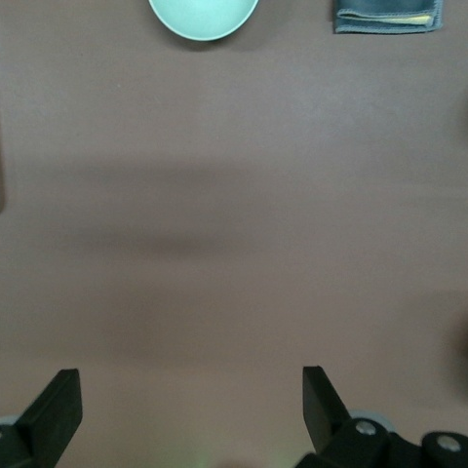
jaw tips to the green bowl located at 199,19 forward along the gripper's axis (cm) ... 33.9
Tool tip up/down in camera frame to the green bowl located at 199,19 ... up
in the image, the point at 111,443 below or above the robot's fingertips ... below
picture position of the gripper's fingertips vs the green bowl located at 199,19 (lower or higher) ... lower
